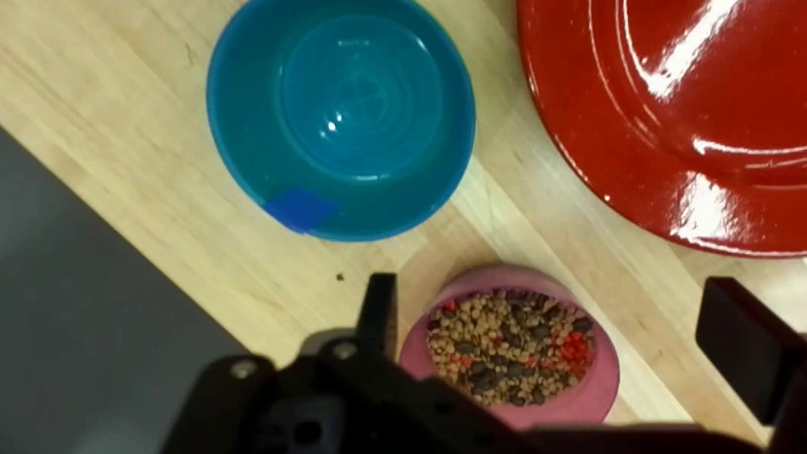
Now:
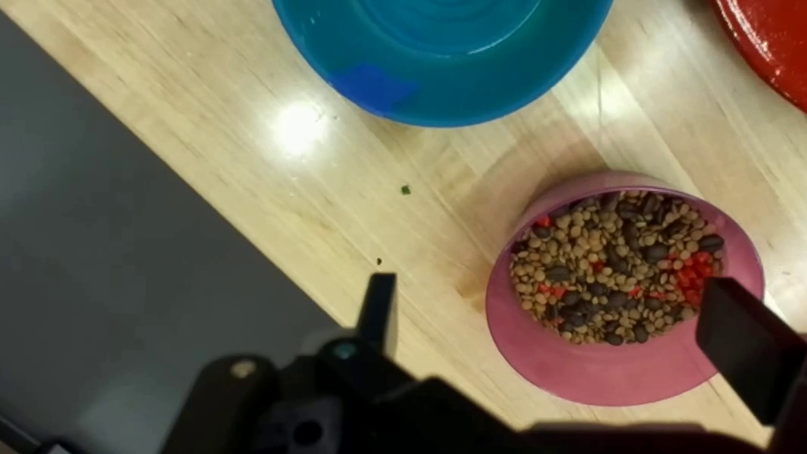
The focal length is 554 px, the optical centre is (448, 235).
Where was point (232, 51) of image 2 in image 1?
[196, 169]
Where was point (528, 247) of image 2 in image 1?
[439, 325]
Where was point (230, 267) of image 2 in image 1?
hidden
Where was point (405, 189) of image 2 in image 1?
[340, 277]
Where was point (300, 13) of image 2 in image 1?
[243, 158]
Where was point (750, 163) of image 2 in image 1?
[615, 259]
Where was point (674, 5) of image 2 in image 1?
[541, 142]
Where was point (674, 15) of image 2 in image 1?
[542, 149]
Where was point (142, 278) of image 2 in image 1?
[129, 323]
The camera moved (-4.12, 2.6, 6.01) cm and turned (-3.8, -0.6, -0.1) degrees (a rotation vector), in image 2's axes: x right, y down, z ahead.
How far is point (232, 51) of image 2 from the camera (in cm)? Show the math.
Match in image 1: (196, 169)
Lens distortion: small
Without the rotation = (196, 169) rotated by (3.8, 0.6, 0.1) degrees = (201, 131)
Disparity in y = 131 - 51 = 80 px
Pixels from centre = 131 - 235 = -104 px
Depth = (focal length * move down - pixels from centre * move ahead) / disparity = (554 * 2.6 - (-104) * 6.01) / 80 = (1440.4 - (-625.04)) / 80 = 2065.44 / 80 = 25.8 cm
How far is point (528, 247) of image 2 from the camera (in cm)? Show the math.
Match in image 1: (439, 325)
Lens distortion: small
Without the rotation = (439, 325) rotated by (3.8, 0.6, 0.1) degrees = (445, 288)
Disparity in x = 445 - 528 = -83 px
Pixels from centre = 445 - 448 = -3 px
Depth = (focal length * move right - pixels from centre * move ahead) / disparity = (554 * (-4.12) - (-3) * 6.01) / (-83) = (-2282.48 - (-18.03)) / (-83) = -2264.45 / (-83) = 27.3 cm
